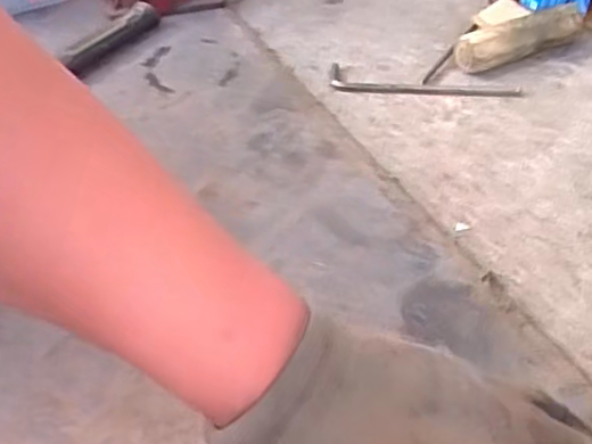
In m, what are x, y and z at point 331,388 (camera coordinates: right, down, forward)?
(0.014, 0.065, 0.282)

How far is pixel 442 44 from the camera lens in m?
0.852

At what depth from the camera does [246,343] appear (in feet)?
0.912

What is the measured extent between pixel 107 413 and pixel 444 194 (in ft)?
1.186

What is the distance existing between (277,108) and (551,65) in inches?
12.39

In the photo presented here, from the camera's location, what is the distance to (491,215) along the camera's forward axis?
670 millimetres

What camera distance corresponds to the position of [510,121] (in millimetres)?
755

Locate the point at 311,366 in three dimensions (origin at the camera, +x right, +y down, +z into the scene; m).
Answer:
(0.006, 0.056, 0.284)

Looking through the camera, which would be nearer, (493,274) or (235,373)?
(235,373)

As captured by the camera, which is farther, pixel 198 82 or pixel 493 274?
pixel 198 82

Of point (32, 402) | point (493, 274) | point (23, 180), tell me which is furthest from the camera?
point (493, 274)

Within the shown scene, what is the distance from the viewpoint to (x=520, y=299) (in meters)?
0.603

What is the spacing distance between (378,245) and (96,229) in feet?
1.345

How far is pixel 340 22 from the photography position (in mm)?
900

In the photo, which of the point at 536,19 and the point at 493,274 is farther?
the point at 536,19

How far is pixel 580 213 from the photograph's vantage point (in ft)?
2.189

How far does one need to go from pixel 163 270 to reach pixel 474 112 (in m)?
0.568

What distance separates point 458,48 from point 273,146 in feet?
0.796

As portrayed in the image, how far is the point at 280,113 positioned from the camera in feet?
2.500

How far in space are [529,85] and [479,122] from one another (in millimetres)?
84

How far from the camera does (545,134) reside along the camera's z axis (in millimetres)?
740

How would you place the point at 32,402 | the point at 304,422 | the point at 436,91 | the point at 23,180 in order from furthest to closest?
the point at 436,91, the point at 32,402, the point at 304,422, the point at 23,180

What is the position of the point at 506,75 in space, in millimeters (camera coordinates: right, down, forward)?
(232, -161, 800)
